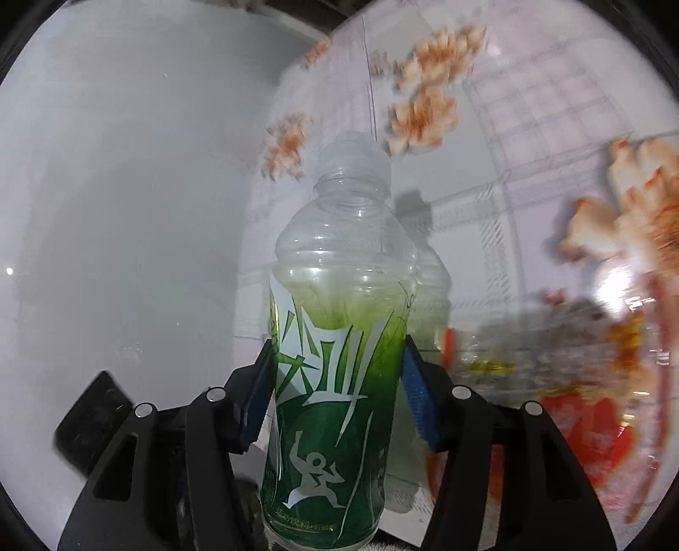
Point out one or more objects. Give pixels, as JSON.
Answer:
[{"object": "clear plastic sports-drink bottle", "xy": [340, 339]}]

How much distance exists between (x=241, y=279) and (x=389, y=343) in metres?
0.350

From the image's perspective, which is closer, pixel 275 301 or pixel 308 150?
pixel 275 301

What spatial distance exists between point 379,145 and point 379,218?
123mm

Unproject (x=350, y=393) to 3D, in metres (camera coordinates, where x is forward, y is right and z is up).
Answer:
(0.091, 0.005, -0.042)

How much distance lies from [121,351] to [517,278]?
48.6cm

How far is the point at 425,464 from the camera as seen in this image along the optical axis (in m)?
0.120

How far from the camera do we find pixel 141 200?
346 millimetres

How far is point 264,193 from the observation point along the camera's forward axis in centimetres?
38.9

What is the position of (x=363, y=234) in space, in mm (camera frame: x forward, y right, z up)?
(105, 11, 19)

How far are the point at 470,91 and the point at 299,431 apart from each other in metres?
0.223

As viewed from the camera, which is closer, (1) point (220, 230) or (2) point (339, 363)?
(2) point (339, 363)

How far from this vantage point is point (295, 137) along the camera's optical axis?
347 millimetres

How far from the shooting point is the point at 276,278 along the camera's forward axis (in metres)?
0.102

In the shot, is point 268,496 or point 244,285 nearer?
point 268,496

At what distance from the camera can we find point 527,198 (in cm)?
10.2

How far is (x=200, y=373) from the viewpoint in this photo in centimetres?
37.6

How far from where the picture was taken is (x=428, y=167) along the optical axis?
6.14 inches
